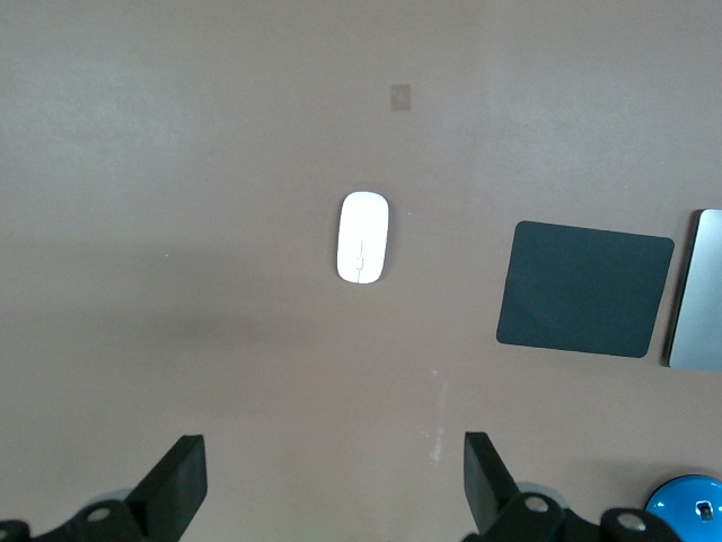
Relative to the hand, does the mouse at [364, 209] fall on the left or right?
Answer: Right.
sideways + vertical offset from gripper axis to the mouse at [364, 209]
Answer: Right: 1.0 cm; up: 11.0 cm.
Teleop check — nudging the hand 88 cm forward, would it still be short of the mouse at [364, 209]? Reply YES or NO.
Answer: NO.
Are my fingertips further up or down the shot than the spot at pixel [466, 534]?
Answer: Up.
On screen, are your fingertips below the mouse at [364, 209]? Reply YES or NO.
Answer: YES.
